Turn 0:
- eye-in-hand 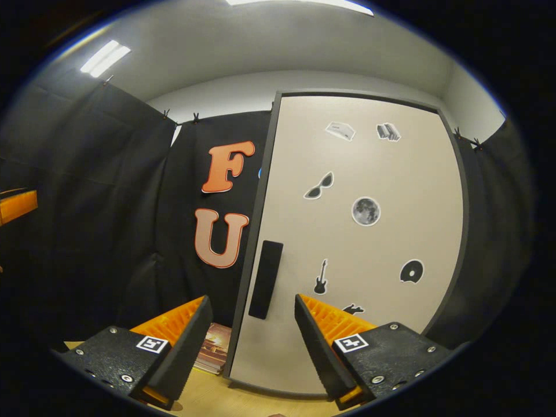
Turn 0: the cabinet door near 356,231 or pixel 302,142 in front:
The cabinet door near 356,231.
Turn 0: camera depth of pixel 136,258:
0.76 m.
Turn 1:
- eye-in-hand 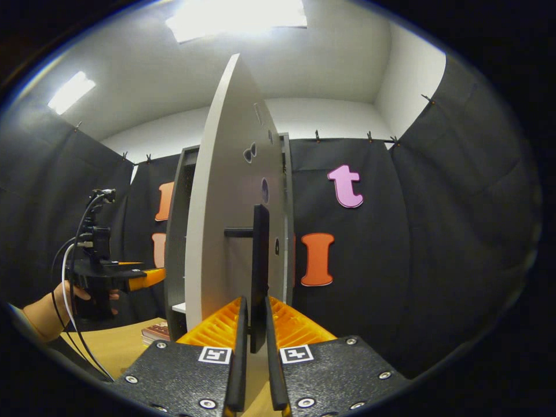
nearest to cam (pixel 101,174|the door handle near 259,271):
The door handle near 259,271.
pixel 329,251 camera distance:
0.75 m.
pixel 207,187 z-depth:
0.12 m.
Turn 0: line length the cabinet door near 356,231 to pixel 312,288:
0.12 m.
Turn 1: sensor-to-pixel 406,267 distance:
0.66 m.
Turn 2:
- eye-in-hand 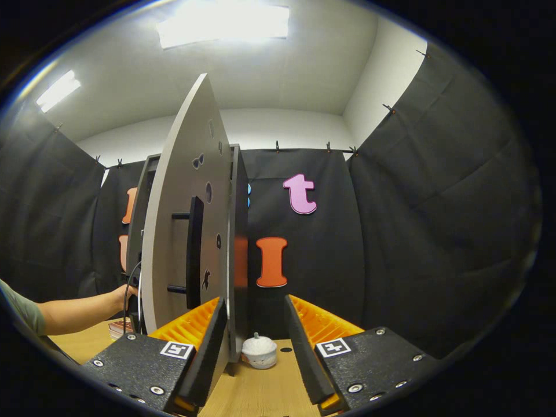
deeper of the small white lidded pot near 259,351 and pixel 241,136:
Pixel 241,136.
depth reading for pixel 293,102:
1.91 m.
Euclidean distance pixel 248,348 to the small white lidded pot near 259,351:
0.03 m.
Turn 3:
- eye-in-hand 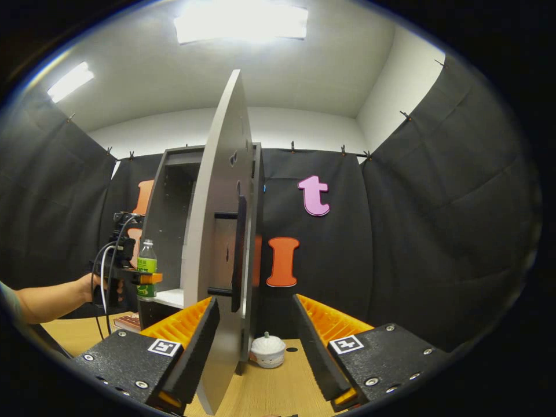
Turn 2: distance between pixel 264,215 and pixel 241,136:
1.30 m.
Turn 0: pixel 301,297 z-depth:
0.14 m.
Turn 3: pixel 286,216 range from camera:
0.85 m.
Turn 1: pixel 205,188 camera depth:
0.12 m.
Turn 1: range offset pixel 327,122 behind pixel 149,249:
0.89 m.
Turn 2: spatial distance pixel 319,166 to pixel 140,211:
0.85 m.
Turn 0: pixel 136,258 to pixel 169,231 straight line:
0.29 m.
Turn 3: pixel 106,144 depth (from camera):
1.33 m.
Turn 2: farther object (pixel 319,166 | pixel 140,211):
Pixel 319,166.
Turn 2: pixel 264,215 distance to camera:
0.84 m.
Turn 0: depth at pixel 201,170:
0.83 m.
